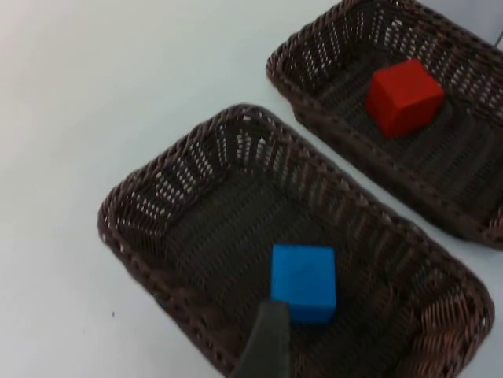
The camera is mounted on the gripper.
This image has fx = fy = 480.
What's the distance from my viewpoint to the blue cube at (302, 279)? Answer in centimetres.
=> 37.1 centimetres.
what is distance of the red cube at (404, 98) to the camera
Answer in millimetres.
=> 452 millimetres.
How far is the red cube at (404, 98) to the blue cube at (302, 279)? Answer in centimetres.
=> 20.6 centimetres.
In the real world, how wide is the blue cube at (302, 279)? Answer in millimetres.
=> 49 millimetres.
